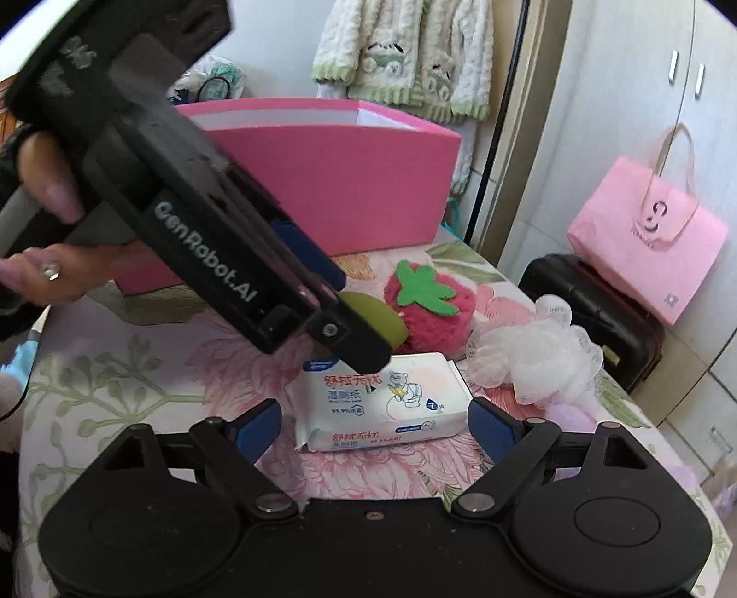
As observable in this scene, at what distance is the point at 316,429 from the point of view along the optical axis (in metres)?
0.139

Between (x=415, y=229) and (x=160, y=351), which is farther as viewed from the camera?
(x=415, y=229)

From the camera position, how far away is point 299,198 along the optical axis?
0.228m

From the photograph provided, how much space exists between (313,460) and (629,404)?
0.230 meters

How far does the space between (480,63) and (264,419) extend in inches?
44.61

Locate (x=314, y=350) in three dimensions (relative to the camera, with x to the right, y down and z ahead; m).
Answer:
(-0.035, 0.015, 0.200)

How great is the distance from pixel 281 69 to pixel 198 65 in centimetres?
36.7

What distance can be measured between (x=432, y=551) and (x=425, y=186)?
27.8cm

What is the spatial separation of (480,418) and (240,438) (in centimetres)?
8.4

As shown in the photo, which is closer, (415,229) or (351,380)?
(351,380)

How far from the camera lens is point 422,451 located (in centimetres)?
16.0

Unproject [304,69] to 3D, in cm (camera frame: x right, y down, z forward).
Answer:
(-30.6, -113.0, 117.6)

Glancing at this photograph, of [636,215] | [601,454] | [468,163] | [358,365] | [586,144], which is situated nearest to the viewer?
[601,454]

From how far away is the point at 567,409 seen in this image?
15.6cm

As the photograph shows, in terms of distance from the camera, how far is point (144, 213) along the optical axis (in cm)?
6.8

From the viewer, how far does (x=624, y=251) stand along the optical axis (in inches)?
21.82

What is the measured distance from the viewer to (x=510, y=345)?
185 millimetres

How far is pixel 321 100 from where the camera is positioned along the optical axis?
35.3 cm

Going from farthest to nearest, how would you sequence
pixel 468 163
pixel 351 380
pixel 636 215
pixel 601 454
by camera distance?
pixel 468 163, pixel 636 215, pixel 351 380, pixel 601 454

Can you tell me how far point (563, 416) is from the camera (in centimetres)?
15.4

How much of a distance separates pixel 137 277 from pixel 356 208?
17.5 centimetres

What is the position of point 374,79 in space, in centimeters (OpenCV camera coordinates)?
(0.1, -69.8, 79.0)

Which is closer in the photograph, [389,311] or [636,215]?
[389,311]
